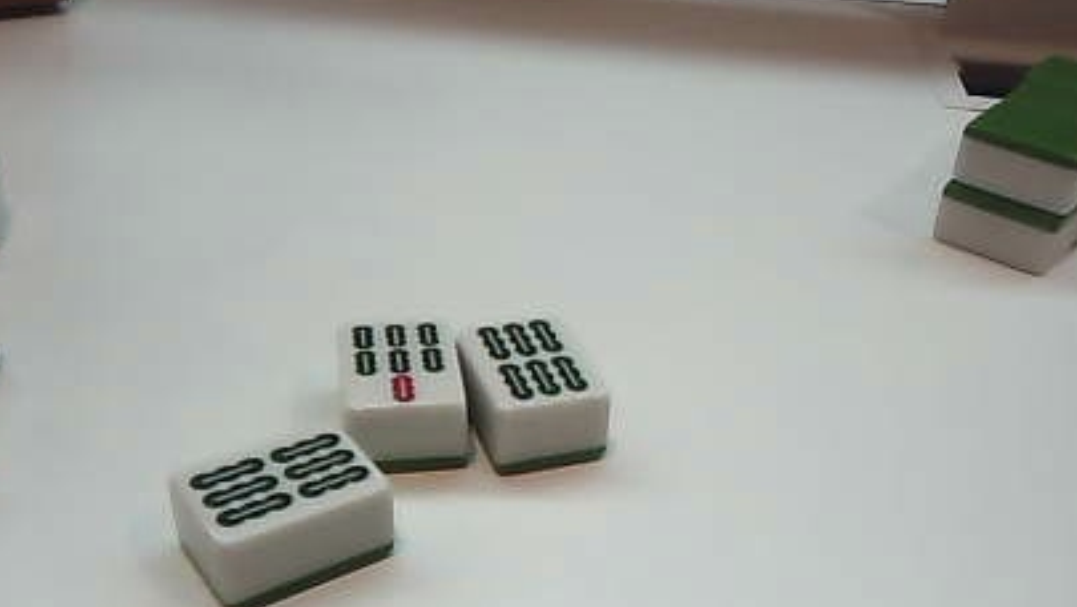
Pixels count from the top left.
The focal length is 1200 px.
Operator: Measure the width of the white mahjong tile located at 277,517 from the image. Measure in mm. Digits only.
Robot: 48
